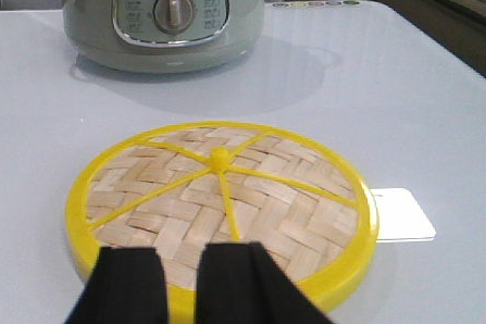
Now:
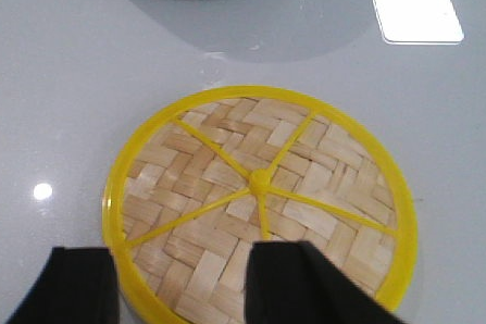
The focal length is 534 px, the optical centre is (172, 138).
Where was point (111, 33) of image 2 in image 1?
[82, 104]
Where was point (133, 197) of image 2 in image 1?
[97, 192]
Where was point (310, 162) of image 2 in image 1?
[266, 154]
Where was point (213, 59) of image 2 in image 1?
[176, 116]
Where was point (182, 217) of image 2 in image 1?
[145, 196]
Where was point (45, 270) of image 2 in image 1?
on the gripper
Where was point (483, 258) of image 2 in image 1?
[450, 233]
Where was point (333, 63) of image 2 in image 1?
[284, 115]
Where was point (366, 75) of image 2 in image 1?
[315, 120]
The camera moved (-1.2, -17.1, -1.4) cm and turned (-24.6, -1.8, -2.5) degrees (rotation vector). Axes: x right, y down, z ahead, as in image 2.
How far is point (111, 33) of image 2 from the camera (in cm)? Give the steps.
Match in image 1: (82, 104)
Lens distortion: small
Without the rotation = (82, 104) rotated by (24.6, 1.8, 2.5) degrees = (96, -152)
Disparity in y = -152 - 33 = -185 px
Pixels from centre = -152 - 138 = -290 px
Depth = (focal length × move down - pixels from centre × move ahead) / disparity = (534 × (-17.1) - (-290) × (-1.4)) / (-185) = (-9131.4 - 406) / (-185) = -9537.4 / (-185) = 51.6 cm
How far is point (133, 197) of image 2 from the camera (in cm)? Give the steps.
Match in image 1: (97, 192)
Lens distortion: small
Without the rotation = (97, 192) rotated by (24.6, 1.8, 2.5) degrees = (114, -47)
Disparity in y = -47 - 197 = -244 px
Pixels from centre = -47 - 138 = -185 px
Depth = (focal length × move down - pixels from centre × move ahead) / disparity = (534 × (-17.1) - (-185) × (-1.4)) / (-244) = (-9131.4 - 259) / (-244) = -9390.4 / (-244) = 38.5 cm
